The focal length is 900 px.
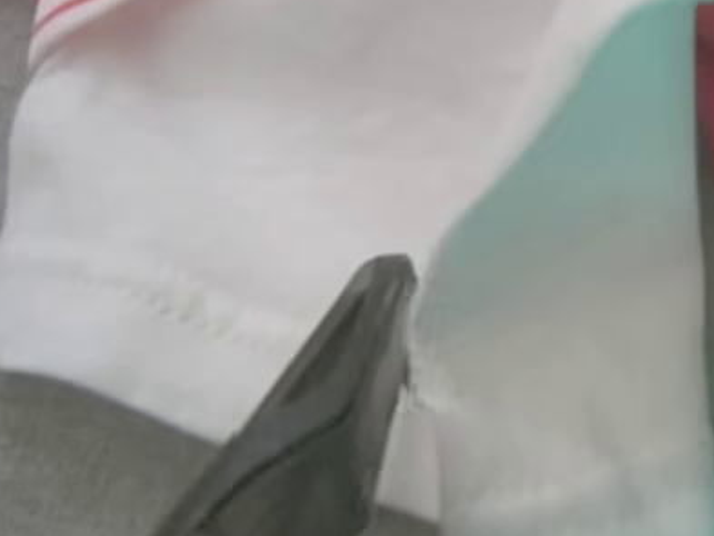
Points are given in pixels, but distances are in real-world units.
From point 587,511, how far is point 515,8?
0.065 m

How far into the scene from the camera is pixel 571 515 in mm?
89

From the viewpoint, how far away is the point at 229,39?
0.458ft

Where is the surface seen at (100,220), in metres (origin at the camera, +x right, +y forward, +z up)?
(-0.034, 0.137, 0.007)

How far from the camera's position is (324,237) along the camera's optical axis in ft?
0.404

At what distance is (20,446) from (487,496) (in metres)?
0.067

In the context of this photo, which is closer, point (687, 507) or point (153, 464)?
point (687, 507)

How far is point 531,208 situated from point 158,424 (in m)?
0.059

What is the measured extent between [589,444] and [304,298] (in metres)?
0.044

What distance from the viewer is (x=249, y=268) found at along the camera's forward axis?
0.125m

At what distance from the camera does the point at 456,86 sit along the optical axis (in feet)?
0.400

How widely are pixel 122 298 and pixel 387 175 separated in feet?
0.125

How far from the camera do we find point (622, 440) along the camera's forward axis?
0.090m

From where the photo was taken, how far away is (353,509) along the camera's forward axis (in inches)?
3.59

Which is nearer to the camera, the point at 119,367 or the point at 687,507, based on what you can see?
the point at 687,507

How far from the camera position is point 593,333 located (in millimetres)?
94

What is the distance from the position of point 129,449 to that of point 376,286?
0.042m

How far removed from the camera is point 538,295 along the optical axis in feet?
0.315

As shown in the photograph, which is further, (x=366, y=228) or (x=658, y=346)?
(x=366, y=228)

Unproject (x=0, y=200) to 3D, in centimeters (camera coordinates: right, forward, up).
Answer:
(-5.4, 15.6, 1.1)

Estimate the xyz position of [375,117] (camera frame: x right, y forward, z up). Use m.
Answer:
(0.003, 0.127, 0.021)
